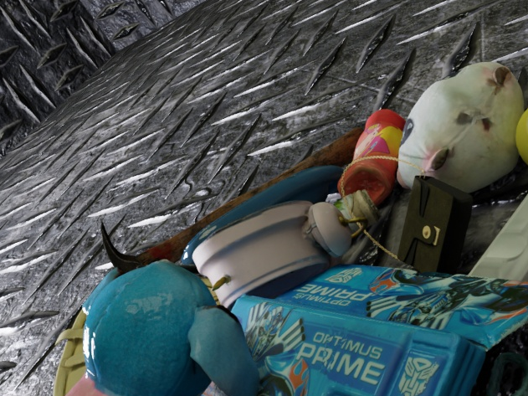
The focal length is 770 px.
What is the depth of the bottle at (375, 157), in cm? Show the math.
Edge pixels: (388, 109), (349, 194)
Actual size parallel to the image plane ≈ 10.0 cm
Apparent size = √((388 - 349)² + (194 - 109)²) = 94 px
Depth = focal length · actual size / apparent size = 770 · 10.0 / 94 = 81.9 cm
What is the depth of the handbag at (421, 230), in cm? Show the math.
Edge pixels: (452, 185), (411, 267)
Actual size parallel to the image plane ≈ 8.0 cm
Apparent size = √((452 - 411)² + (267 - 185)²) = 92 px
Depth = focal length · actual size / apparent size = 770 · 8.0 / 92 = 67.0 cm
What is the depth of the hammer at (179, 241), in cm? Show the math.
Edge pixels: (114, 266), (353, 152)
Actual size parallel to the image plane ≈ 30.7 cm
Apparent size = √((353 - 114)² + (266 - 152)²) = 265 px
Depth = focal length · actual size / apparent size = 770 · 30.7 / 265 = 89.2 cm
